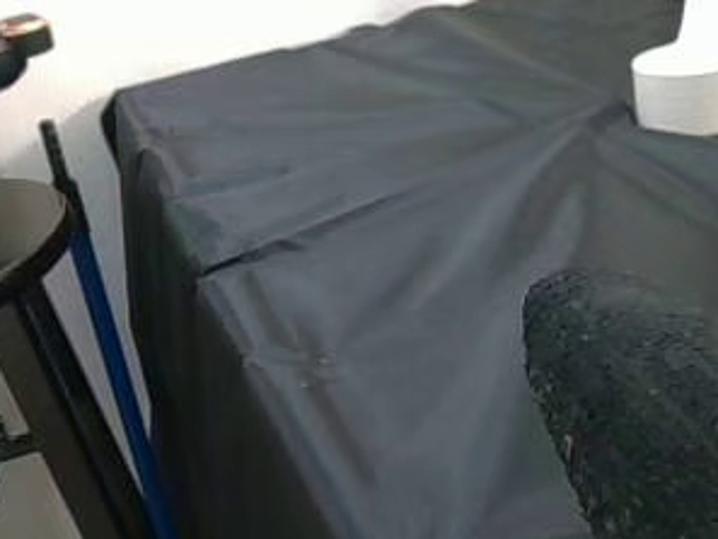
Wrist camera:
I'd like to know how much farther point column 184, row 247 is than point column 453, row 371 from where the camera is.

Depth difference is 13.3 cm.

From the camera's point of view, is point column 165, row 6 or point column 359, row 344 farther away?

Point column 165, row 6 is the farther one.

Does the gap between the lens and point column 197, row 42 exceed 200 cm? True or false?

false

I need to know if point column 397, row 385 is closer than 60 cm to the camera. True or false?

true

